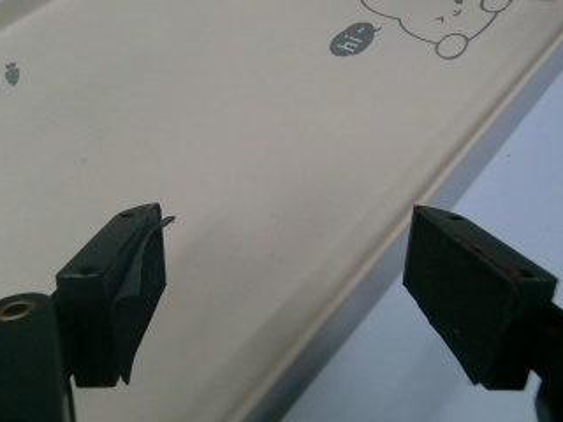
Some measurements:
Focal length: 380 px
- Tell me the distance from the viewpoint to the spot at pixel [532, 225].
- 15.9 cm
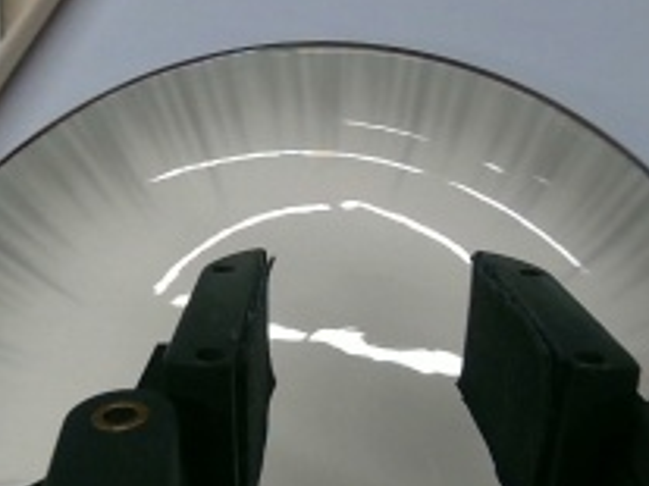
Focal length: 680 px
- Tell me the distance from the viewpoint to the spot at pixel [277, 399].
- 16.2 cm
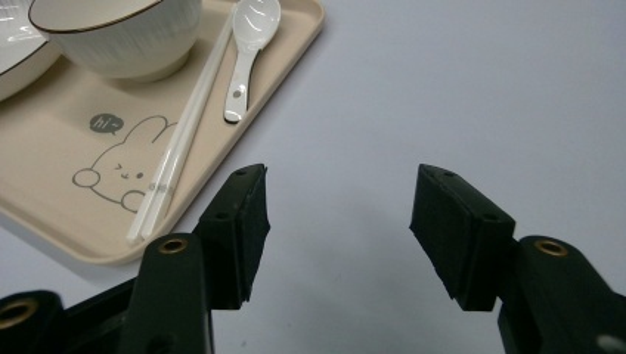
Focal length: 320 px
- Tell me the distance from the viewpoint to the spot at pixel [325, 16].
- 28.8 cm
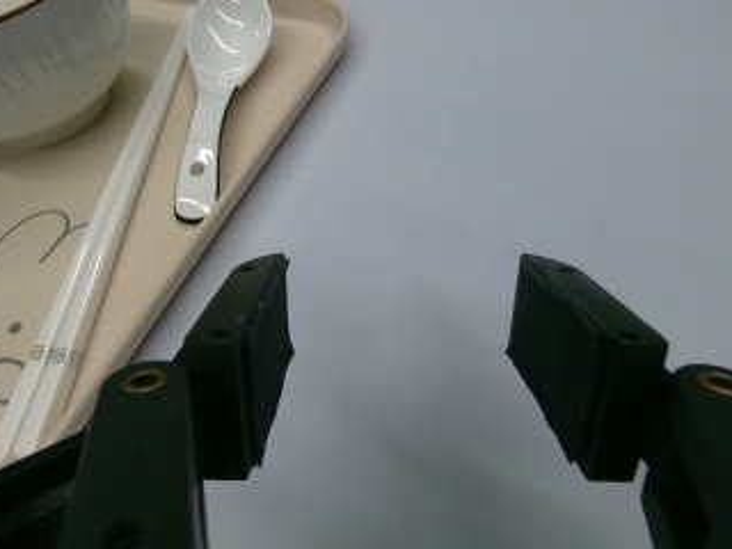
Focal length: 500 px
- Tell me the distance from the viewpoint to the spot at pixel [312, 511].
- 13.2 cm
